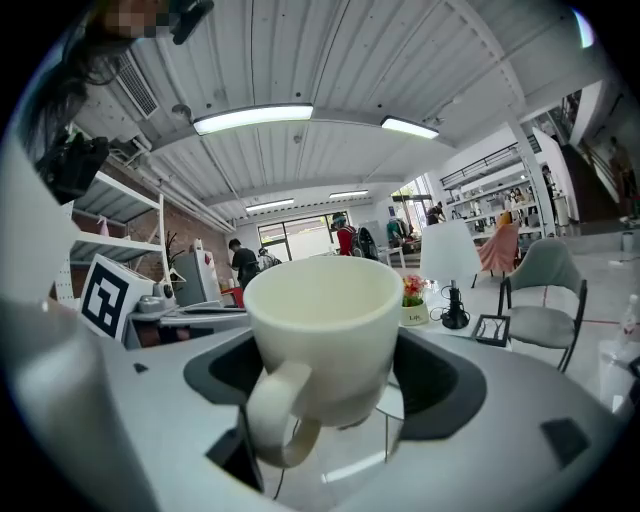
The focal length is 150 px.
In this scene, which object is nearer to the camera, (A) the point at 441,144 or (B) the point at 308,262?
(B) the point at 308,262

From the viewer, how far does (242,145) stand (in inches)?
71.19

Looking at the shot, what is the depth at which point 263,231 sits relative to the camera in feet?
14.82

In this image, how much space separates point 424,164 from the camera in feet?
10.81

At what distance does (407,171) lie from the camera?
3.79m

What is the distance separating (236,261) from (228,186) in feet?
5.41

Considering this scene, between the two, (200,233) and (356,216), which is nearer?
(200,233)

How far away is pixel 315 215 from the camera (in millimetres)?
4826

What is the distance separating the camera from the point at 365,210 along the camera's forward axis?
518.4 cm

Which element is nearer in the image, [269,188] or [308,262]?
[308,262]

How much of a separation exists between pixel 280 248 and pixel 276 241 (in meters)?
0.25

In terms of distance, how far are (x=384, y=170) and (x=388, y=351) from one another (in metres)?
4.52

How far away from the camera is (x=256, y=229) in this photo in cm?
453.2

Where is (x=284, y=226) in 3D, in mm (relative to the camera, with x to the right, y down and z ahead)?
(-1234, -898, 4640)

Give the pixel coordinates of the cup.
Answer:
[326, 321]

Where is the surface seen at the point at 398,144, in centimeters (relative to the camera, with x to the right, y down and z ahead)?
(154.2, -228.1, 252.9)

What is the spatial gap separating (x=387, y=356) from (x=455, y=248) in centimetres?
46.7

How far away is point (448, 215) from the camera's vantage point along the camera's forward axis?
289.1 centimetres
